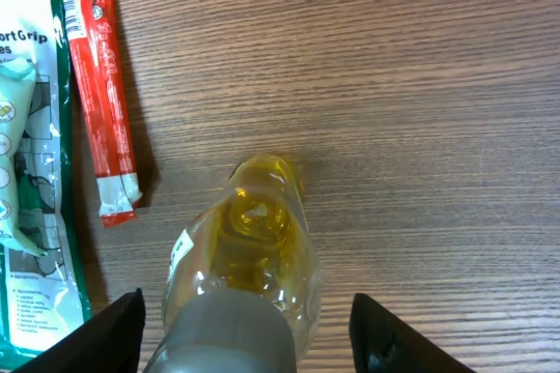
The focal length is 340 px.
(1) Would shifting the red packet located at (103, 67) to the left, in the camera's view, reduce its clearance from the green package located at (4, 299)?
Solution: Yes
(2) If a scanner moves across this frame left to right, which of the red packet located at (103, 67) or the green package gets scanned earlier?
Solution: The green package
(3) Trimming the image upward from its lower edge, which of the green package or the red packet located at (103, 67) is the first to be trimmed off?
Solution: The green package
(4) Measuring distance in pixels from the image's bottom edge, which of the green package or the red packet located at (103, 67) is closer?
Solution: The green package
